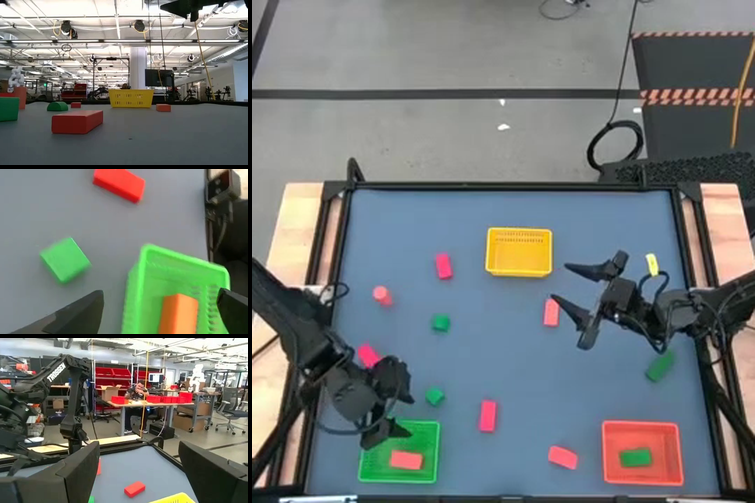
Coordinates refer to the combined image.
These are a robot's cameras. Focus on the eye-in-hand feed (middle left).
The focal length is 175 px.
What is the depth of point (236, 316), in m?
0.085
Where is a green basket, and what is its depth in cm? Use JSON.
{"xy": [174, 287], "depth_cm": 24.6}
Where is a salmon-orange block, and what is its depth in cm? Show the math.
Pixel: (177, 325)
Edges: (160, 322), (196, 326)
Apparent span = √((196 - 160)² + (326 - 322)²) = 36 px
Real span ≈ 4.4 cm
Depth = focal length × real span / apparent span = 175 × 4.4 / 36 = 21.4 cm
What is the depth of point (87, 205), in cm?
21.2
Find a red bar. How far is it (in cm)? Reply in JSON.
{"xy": [119, 184], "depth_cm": 22.0}
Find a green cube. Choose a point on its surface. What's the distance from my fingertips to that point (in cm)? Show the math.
Where the fingertips would meet: pixel (159, 297), depth ≈ 11.0 cm
Green cube: pixel (65, 258), depth ≈ 16.1 cm
Ahead = object depth - fingertip depth = 16.1 - 11.0 = 5.1 cm
Right of the fingertips ≈ -8.3 cm
Down from the fingertips ≈ -2.7 cm
Straight-line distance = √(ahead² + right² + down²) = √(5.1² + (-8.3)² + (-2.7)²) = 10.1 cm
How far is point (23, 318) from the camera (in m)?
0.161
